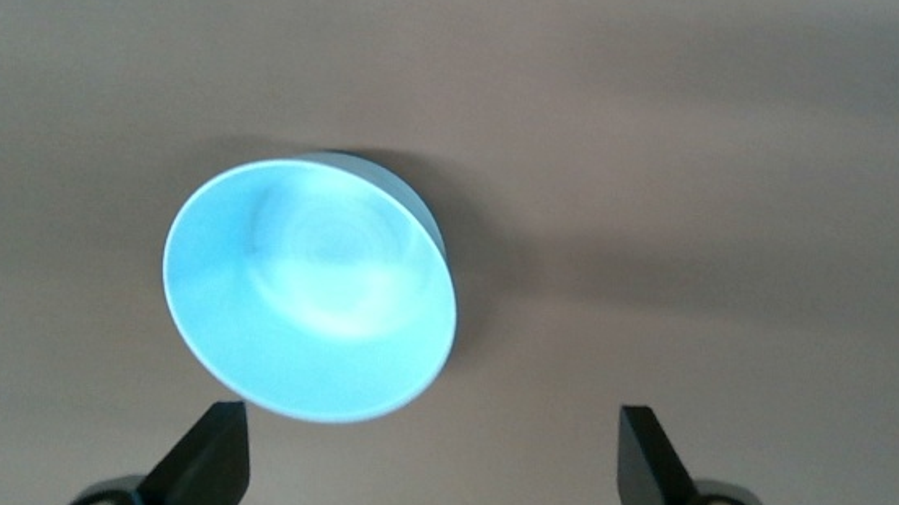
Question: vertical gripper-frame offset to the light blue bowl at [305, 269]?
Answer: Up 0.8 centimetres

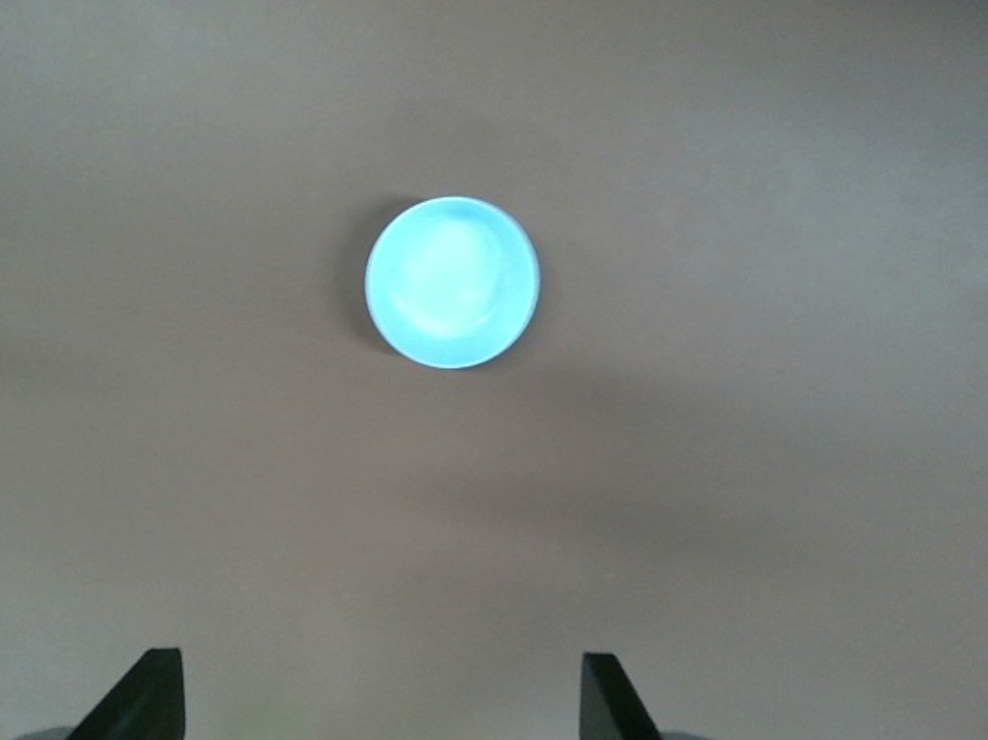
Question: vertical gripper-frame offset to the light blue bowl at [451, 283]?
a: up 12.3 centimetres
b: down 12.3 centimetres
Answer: a

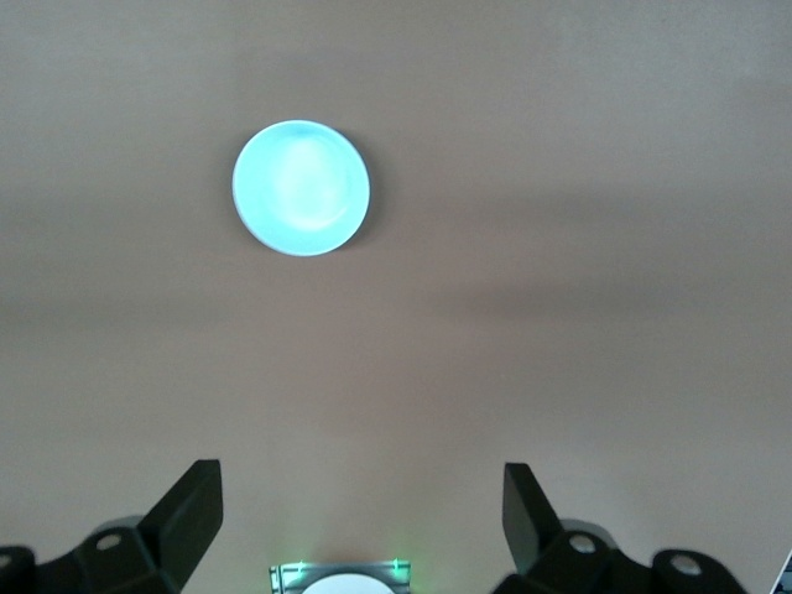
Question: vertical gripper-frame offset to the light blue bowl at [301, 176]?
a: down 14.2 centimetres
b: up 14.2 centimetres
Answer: b

